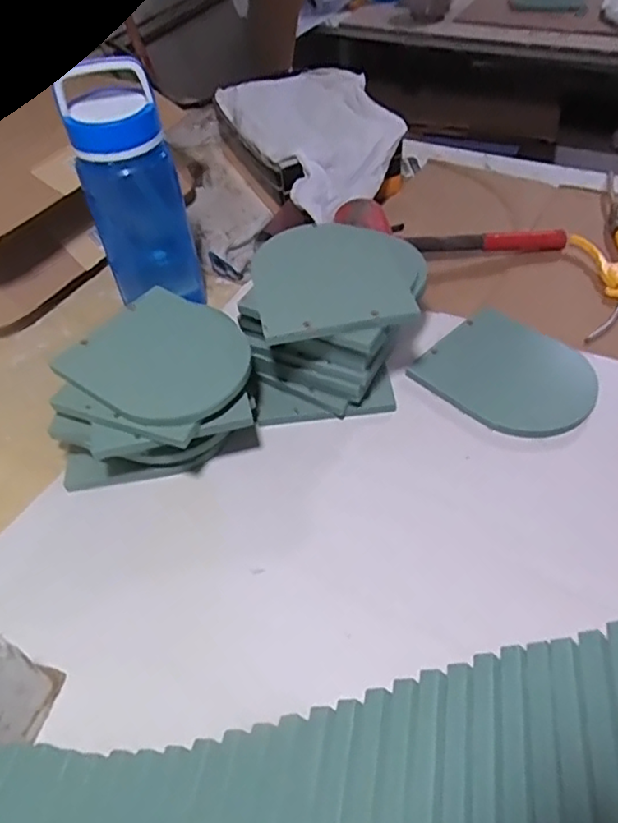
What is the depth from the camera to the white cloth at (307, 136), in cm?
97.8
